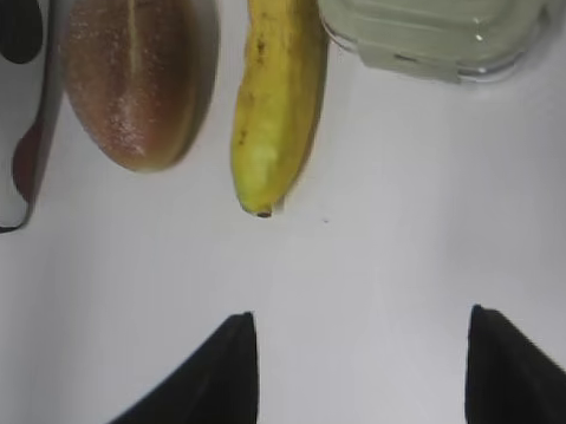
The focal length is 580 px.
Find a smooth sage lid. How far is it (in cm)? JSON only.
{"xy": [448, 24], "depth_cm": 24.0}
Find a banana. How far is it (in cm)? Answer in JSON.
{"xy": [280, 97], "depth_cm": 28.8}
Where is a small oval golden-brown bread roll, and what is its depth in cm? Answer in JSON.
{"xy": [130, 38], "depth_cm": 29.1}
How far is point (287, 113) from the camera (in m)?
0.290
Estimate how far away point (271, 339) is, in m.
0.308
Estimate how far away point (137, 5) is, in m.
0.294
